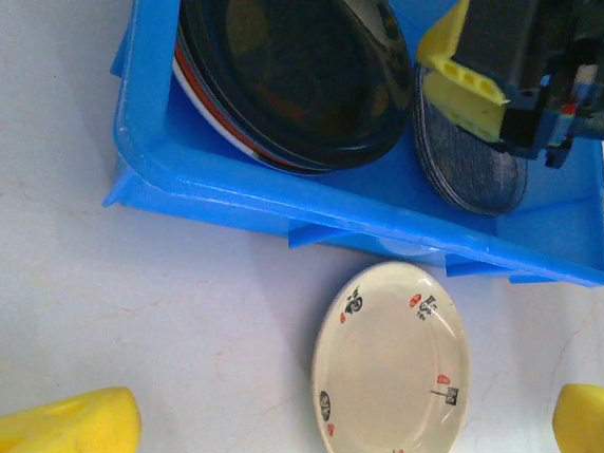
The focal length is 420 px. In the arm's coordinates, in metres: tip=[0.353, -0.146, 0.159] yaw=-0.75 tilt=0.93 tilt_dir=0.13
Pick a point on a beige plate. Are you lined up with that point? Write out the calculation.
Beige plate: pixel (391, 391)
Going straight down, the gripper lands at: (156, 376)
Error right in the image: about 0.158 m
Error up in the image: about -0.018 m
Image right, in the arm's axes = (cos(yaw), sin(yaw)) = (cos(-0.75), sin(-0.75)) = (0.732, -0.682)
Image up, in the arm's axes = (-sin(yaw), cos(yaw)) = (0.682, 0.732)
Move = error right * image right + error up * image up = 0.158 * (0.732, -0.682) + (-0.018) * (0.682, 0.732) = (0.103, -0.121) m
New position = tip + move = (0.353, -0.146) + (0.103, -0.121) = (0.456, -0.267) m
Distance to move = sqrt(0.103^2 + (-0.121)^2) = 0.159 m
Lined up (within 0.02 m)? 0.159 >= 0.02, so no
